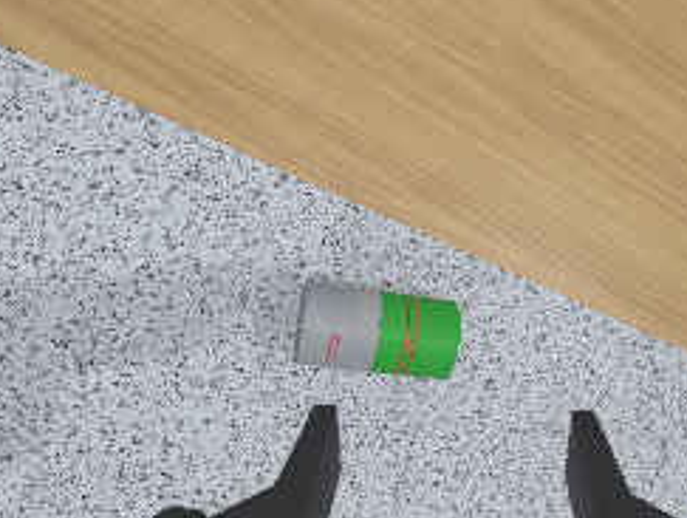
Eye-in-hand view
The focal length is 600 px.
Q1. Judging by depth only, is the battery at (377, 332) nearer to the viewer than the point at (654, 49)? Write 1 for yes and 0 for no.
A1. 1

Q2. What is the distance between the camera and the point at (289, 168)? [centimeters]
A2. 25.4 centimeters.

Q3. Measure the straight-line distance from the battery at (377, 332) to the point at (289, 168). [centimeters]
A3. 7.7 centimeters or so.

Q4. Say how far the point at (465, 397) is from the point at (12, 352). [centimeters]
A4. Straight line: 17.7 centimeters.

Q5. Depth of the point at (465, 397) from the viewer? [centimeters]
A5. About 26.7 centimeters.

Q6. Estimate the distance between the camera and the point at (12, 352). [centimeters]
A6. 24.8 centimeters or so.

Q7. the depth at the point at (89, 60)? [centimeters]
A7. Maybe 24.4 centimeters.

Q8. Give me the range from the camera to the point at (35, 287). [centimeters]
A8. 24.7 centimeters or so.

